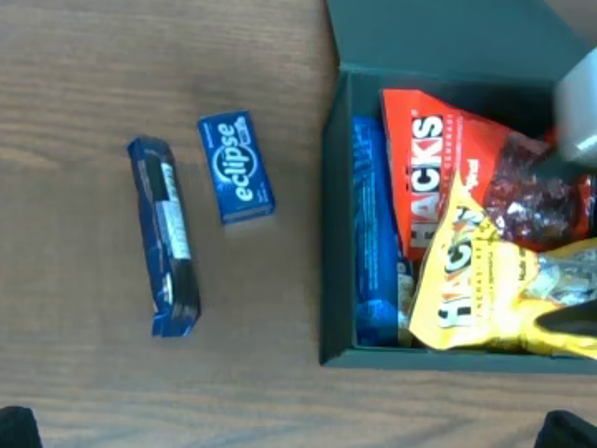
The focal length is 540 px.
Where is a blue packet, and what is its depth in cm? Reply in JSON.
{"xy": [166, 244], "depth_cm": 34.7}
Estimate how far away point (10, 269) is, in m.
0.362
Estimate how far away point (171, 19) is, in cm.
44.1
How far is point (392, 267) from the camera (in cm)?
34.3
